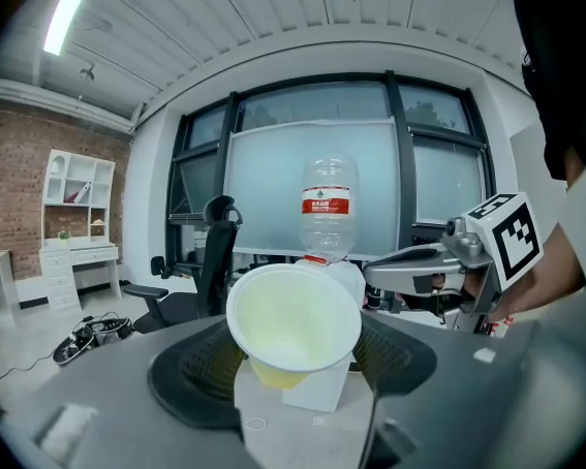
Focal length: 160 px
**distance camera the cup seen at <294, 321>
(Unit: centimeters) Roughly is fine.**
Approximately 9 centimeters

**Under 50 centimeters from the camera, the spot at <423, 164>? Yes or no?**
No

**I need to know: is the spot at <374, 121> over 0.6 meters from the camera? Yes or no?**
Yes

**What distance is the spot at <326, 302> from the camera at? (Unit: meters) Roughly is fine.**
Approximately 0.09 meters

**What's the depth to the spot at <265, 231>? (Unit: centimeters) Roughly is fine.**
Approximately 141 centimeters

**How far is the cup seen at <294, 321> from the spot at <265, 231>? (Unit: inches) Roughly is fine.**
Approximately 53 inches

